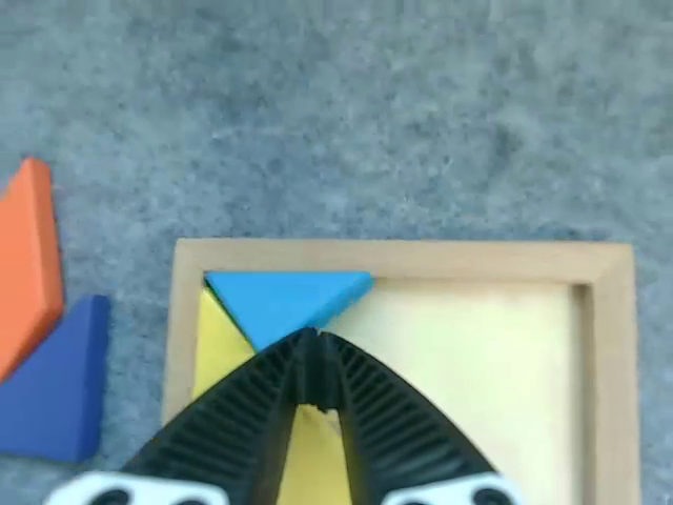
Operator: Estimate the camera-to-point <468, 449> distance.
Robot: approximately 8.5 cm
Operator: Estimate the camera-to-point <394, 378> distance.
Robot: approximately 10.5 cm
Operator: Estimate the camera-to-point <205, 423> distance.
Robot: approximately 9.0 cm
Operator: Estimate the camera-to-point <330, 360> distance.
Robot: approximately 11.3 cm
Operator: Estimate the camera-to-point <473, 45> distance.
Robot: approximately 13.6 cm
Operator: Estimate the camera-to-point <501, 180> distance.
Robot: approximately 13.0 cm
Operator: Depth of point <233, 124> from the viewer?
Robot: approximately 14.6 cm
